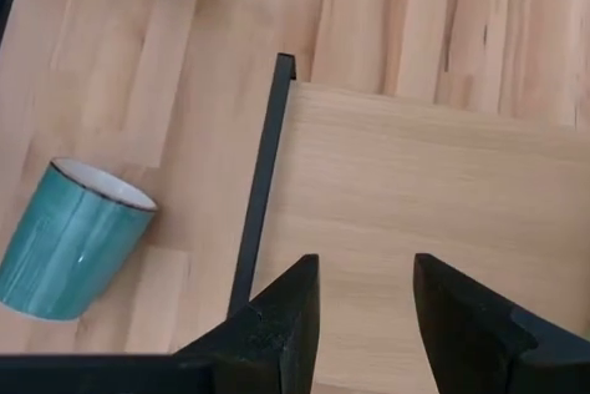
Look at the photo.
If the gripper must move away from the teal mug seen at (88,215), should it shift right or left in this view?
right
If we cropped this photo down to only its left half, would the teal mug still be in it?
yes
